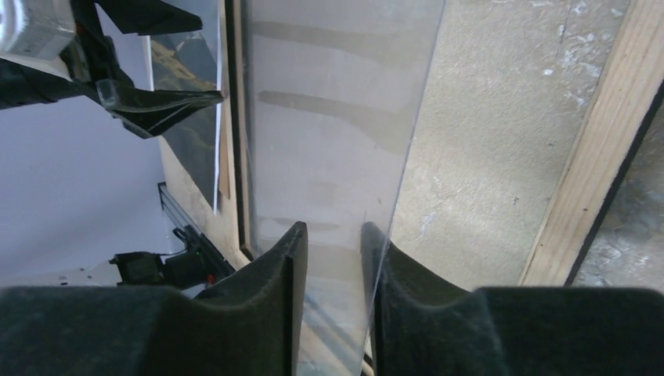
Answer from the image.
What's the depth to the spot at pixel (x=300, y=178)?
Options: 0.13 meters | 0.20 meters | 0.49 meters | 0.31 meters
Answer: 0.31 meters
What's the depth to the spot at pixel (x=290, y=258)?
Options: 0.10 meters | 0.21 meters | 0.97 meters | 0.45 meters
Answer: 0.10 meters
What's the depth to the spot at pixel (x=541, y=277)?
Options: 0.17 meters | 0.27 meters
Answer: 0.17 meters
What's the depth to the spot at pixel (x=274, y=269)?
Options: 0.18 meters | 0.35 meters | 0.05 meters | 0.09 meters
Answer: 0.09 meters
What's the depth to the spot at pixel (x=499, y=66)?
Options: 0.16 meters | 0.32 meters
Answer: 0.16 meters
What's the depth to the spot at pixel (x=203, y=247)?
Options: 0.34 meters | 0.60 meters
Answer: 0.60 meters
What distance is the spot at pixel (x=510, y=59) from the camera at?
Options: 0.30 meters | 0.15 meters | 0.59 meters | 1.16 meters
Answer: 0.15 meters
